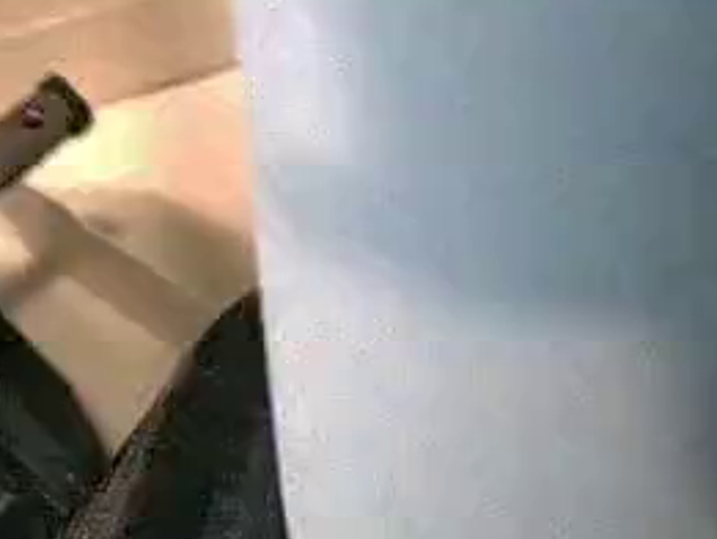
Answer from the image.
(1) the depth at the leg located at [624, 141]?
1: 20cm
2: 4cm
3: 43cm
4: 9cm
Solution: 2
(2) camera distance: the spot at [619, 42] less than the spot at [309, 405]?
1: No
2: Yes
Solution: 2
(3) At what distance from the camera does the spot at [385, 328] appear?
1: 12cm
2: 6cm
Solution: 2
(4) Now find how far the spot at [309, 405] is from the spot at [572, 361]. Round it.
Solution: 2cm
(5) Tell me the distance from the camera to the spot at [572, 361].
1: 5cm
2: 3cm
Solution: 1
